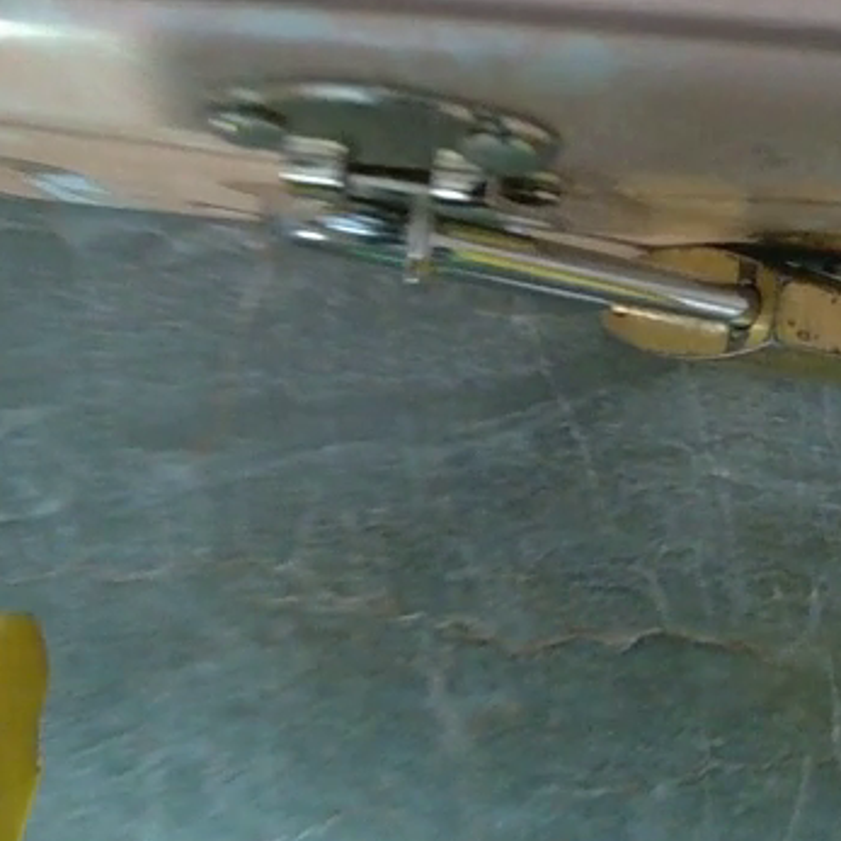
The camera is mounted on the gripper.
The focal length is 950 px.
Does the end effector need a leftward or rightward shift to align with the tiny brass-coloured padlock at pixel (781,318)? Tell me briefly.
=> right
How far is the tiny brass-coloured padlock at pixel (781,318) from me, looking through this camera? Tell me briefly.
=> It's roughly 93 mm from the lens.
Point the gripper at the tiny brass-coloured padlock at pixel (781,318): going by the camera picture, up or down? Tell me briefly.
=> In the picture, up.
